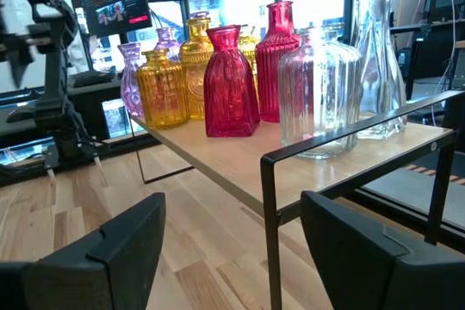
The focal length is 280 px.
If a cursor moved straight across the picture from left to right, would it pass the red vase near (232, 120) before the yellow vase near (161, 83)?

No.

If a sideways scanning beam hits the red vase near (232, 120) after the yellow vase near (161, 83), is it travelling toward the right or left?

Right.

